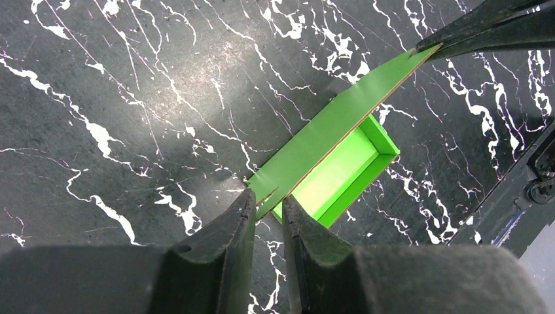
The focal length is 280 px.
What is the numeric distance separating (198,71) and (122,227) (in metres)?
0.143

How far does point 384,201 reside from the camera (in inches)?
12.41

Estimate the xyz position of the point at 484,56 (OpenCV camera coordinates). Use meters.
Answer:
(0.262, -0.127, 0.345)

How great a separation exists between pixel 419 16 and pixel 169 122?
286 millimetres

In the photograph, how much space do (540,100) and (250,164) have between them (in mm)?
421

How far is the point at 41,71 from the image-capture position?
20.2 cm

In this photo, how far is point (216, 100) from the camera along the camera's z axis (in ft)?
0.802

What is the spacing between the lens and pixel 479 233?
0.373 metres

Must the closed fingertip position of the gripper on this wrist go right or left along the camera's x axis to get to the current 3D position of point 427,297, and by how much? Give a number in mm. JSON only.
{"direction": "right", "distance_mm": 19}

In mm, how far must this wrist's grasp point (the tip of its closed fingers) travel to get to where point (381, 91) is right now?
88

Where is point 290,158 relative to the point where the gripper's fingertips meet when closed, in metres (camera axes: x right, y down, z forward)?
(0.015, -0.018, 0.050)

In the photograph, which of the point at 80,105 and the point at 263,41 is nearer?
the point at 80,105

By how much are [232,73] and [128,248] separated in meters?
0.231

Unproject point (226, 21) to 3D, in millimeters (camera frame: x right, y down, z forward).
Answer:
(-40, -118, 241)

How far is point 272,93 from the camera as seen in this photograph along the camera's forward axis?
261mm

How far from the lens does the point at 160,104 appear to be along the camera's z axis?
23.0 cm

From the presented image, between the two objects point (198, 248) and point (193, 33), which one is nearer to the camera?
point (198, 248)

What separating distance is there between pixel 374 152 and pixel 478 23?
160 millimetres

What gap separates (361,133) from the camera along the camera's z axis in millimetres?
284

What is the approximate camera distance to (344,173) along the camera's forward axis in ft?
0.926

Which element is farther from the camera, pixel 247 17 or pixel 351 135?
pixel 351 135

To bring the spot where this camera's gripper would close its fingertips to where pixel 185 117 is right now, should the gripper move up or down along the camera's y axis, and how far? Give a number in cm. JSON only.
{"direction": "up", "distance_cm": 5.3}

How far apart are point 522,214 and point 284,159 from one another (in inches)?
15.91

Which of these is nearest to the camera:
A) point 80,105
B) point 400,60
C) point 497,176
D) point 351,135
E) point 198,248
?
point 198,248

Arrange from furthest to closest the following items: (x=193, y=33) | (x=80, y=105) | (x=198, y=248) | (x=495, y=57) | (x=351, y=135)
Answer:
(x=495, y=57) > (x=351, y=135) > (x=193, y=33) > (x=80, y=105) > (x=198, y=248)

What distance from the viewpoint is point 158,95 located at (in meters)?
0.229

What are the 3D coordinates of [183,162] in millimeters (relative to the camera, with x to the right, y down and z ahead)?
(-75, 2, 240)
